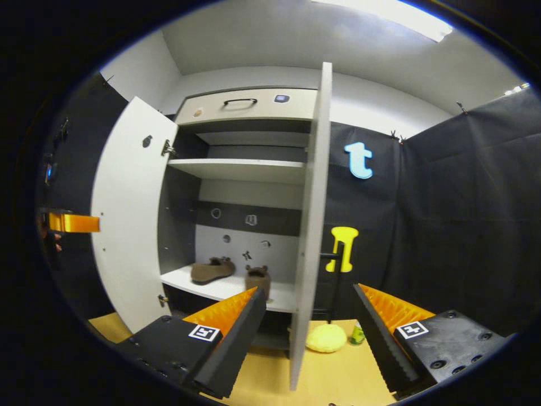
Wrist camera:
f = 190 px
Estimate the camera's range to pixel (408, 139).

approximately 85.8cm

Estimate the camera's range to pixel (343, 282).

approximately 92.3cm

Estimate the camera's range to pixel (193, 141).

approximately 67.1cm

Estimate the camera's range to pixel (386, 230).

approximately 89.6cm

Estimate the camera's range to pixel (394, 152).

approximately 93.8cm

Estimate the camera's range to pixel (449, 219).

approximately 50.9cm

